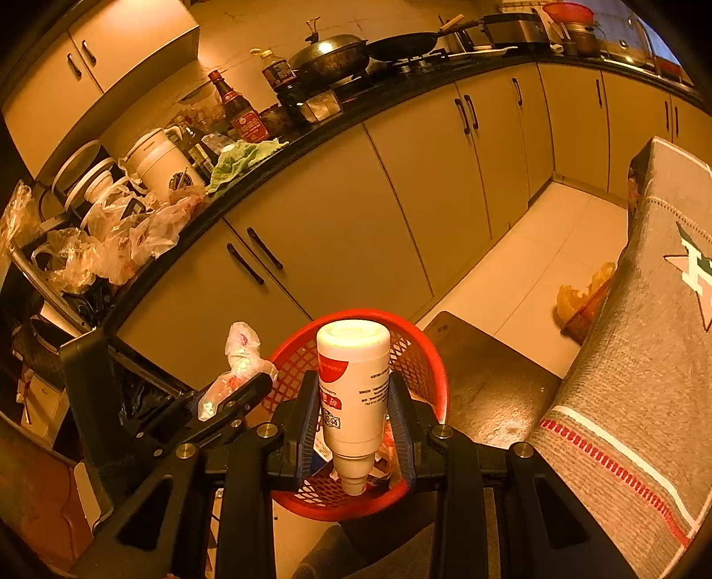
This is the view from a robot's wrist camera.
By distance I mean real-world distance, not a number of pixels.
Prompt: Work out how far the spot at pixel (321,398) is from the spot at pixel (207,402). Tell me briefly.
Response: They're about 11.6 cm apart.

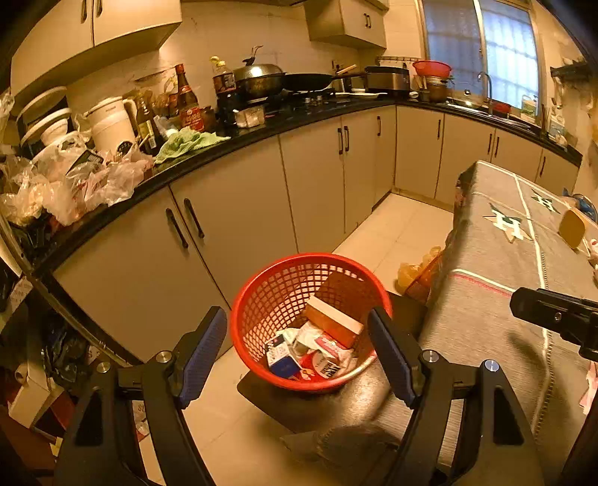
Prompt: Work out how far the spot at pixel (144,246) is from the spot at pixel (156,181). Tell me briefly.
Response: They're about 16.7 cm apart.

